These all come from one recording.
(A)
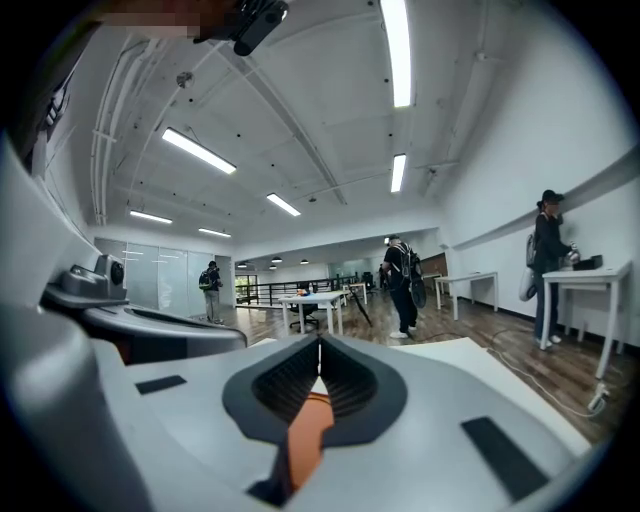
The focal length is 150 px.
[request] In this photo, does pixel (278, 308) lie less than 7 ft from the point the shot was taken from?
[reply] No
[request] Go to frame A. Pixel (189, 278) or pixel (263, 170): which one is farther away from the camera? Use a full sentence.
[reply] Measured from the camera, the farther of pixel (189, 278) and pixel (263, 170) is pixel (189, 278).
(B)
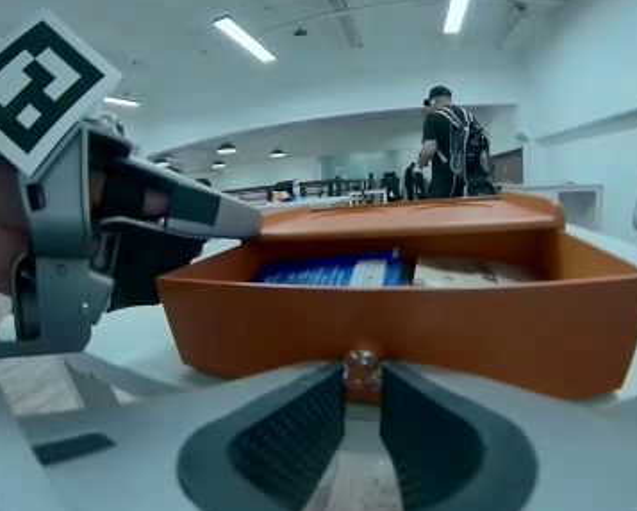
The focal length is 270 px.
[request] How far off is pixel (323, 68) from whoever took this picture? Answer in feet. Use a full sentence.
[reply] Measured from the camera, pixel (323, 68) is 12.7 ft away.
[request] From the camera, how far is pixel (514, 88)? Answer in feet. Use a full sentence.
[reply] The camera is separated from pixel (514, 88) by 9.8 ft.
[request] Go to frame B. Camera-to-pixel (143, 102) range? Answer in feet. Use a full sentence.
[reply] Along the camera's viewing axis, pixel (143, 102) is 16.1 ft out.
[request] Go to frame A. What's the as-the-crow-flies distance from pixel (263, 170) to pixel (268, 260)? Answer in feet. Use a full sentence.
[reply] The distance separating pixel (263, 170) and pixel (268, 260) is roughly 10.9 ft.
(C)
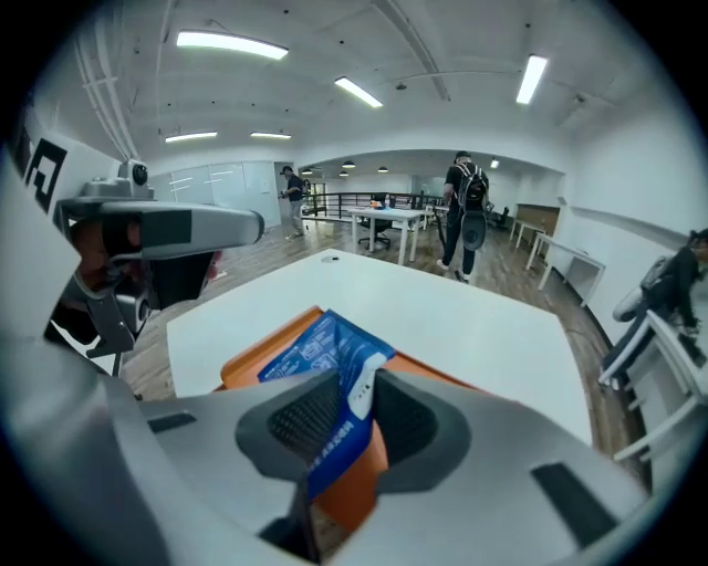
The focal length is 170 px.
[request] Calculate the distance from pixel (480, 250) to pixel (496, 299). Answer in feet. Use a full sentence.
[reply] The straight-line distance between pixel (480, 250) and pixel (496, 299) is 11.6 ft.
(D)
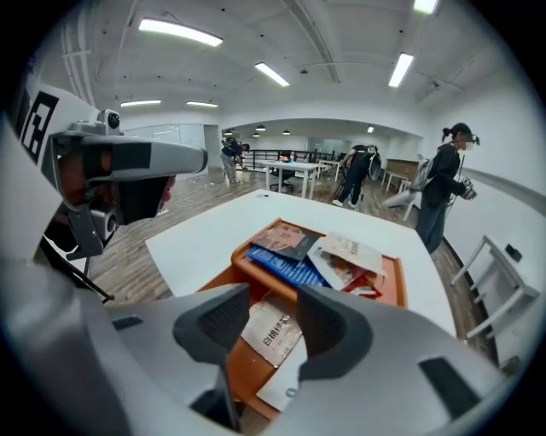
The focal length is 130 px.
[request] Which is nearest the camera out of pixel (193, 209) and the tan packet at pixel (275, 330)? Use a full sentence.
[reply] Looking at pixel (193, 209) and the tan packet at pixel (275, 330), the camera sits closer to the tan packet at pixel (275, 330).
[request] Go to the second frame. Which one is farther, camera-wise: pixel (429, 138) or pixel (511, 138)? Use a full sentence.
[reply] Of pixel (429, 138) and pixel (511, 138), the one sitting further away is pixel (511, 138).
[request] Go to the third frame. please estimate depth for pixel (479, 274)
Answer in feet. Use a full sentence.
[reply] From where the picture was taken, pixel (479, 274) is about 6.7 ft away.
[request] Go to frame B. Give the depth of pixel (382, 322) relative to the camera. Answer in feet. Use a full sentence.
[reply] The estimated depth of pixel (382, 322) from the camera is 0.4 ft.
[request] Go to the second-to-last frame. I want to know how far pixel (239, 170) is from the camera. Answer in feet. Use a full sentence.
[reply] Pixel (239, 170) lies at roughly 12.1 ft from the camera.
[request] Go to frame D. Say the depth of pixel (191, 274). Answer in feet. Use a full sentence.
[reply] The estimated depth of pixel (191, 274) from the camera is 0.7 ft.
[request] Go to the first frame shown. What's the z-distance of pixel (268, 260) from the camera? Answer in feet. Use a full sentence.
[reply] In camera coordinates, pixel (268, 260) has a depth of 18.0 ft.
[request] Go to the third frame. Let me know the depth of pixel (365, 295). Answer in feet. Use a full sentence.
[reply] The scene depth at pixel (365, 295) is 1.2 ft.
